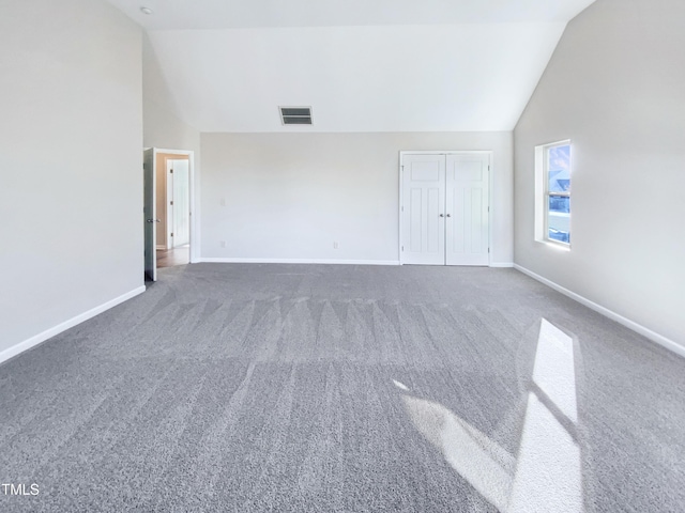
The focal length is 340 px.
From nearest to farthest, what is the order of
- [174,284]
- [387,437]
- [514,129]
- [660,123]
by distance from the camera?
[387,437] → [660,123] → [174,284] → [514,129]

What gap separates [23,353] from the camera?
266cm

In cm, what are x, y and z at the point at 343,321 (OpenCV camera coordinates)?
(1, 65, 344)

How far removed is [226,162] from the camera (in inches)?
253

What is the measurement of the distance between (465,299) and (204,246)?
4.80m

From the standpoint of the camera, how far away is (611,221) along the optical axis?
348cm

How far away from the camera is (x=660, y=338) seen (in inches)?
112

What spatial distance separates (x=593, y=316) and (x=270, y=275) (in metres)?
4.25

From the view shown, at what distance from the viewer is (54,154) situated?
295cm

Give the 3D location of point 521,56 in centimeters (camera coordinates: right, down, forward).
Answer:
(242, -271, 464)

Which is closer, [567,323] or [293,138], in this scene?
[567,323]

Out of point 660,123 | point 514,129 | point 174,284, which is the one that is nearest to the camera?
point 660,123

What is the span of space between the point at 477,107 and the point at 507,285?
2.94 m

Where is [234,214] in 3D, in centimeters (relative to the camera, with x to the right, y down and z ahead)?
(-204, -80, 650)

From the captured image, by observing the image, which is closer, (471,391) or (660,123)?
(471,391)

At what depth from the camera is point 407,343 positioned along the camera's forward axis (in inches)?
114

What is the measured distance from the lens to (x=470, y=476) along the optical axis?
1476 mm

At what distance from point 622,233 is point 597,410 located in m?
2.18

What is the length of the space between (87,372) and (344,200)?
4.77m

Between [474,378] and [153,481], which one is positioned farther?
[474,378]

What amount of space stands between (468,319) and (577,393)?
4.62 feet

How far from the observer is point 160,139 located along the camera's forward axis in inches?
223

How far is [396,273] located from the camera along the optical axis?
18.7 ft
